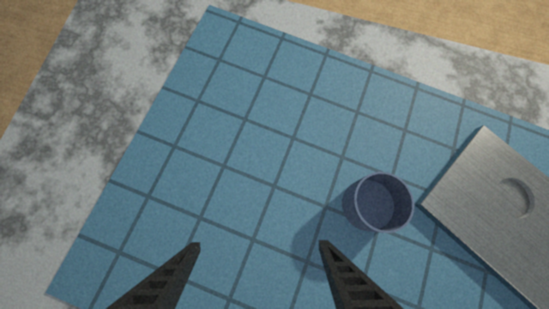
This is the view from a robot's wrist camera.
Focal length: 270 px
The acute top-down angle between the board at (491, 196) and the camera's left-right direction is 44 degrees.
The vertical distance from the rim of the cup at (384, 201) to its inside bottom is 3 cm.
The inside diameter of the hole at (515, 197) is 4 cm.
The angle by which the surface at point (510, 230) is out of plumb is 90 degrees.
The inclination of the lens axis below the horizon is 75 degrees.
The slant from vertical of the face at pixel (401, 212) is 1 degree.
